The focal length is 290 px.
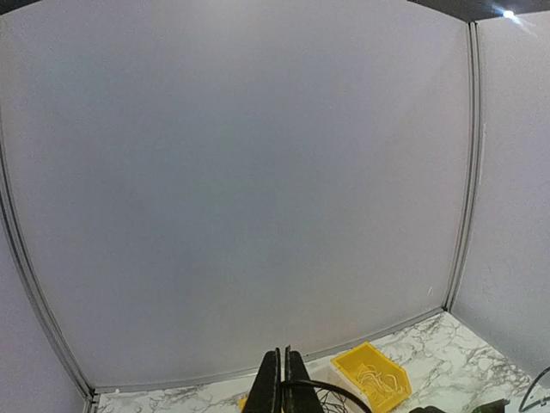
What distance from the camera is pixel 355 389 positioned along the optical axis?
537 mm

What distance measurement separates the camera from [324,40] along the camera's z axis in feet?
1.75

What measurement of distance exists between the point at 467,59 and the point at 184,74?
0.77 m

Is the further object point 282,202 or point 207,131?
point 282,202

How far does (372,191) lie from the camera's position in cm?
66.8

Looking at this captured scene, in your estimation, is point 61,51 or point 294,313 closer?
point 61,51

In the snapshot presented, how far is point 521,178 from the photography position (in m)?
0.60

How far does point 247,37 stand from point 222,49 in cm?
5.5

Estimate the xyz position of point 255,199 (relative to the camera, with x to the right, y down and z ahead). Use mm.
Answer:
(-51, -26, 590)

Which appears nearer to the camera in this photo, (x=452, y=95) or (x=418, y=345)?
(x=452, y=95)

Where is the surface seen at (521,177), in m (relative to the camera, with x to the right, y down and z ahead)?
(0.653, -0.093, 0.596)

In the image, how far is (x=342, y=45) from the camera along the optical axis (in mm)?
546

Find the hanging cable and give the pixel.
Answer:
(339, 391)

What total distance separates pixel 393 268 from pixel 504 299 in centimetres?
39.0

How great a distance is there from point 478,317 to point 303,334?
23.60 inches

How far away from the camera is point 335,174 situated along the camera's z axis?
626 mm

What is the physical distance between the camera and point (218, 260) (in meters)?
0.60

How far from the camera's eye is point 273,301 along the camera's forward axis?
67.3 cm
